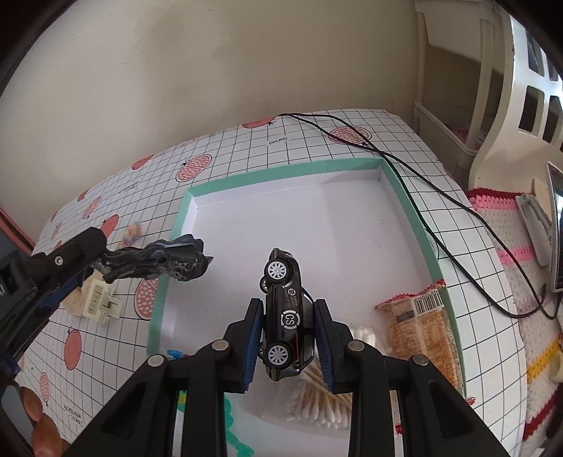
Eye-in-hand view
Seen from the camera, the black toy car located at [285, 312] lies at a depth of 10 centimeters.
As far as I can tell, the box located at [282, 173] is 23 centimeters from the camera.
The camera's distance to point [228, 170] comes out to 29 centimeters.
Point [381, 146] has a depth from the camera of 27 centimeters.
Point [186, 362] lies at roughly 7 centimeters from the camera.
Between point [274, 185] and point [290, 307], the nearer to the camera turns out to be point [290, 307].
